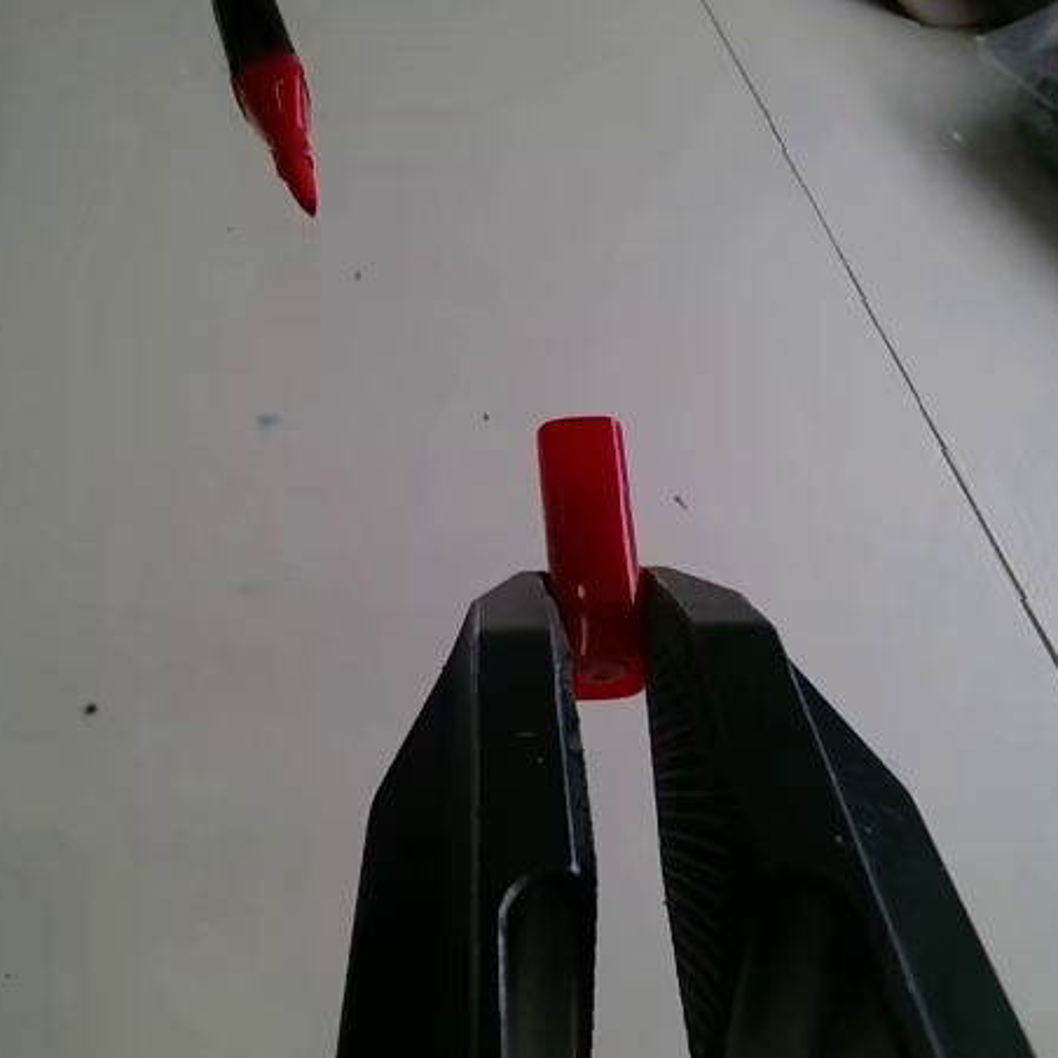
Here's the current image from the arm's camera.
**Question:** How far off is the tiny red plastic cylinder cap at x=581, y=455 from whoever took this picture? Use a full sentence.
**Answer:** The distance from the camera to the tiny red plastic cylinder cap at x=581, y=455 is 10 centimetres.

